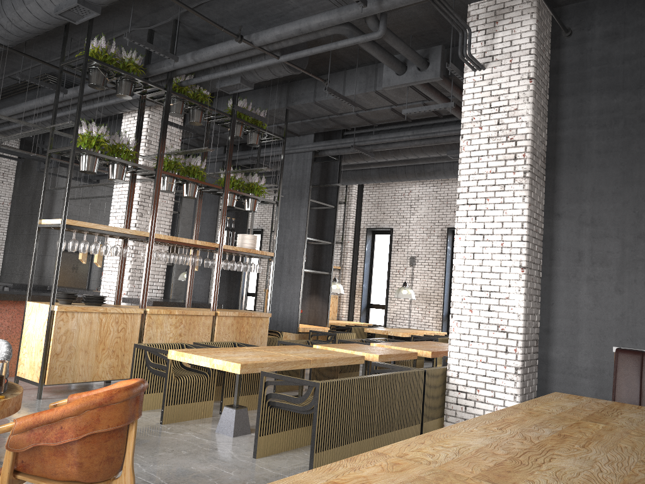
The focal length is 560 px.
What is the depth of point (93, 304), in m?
6.971
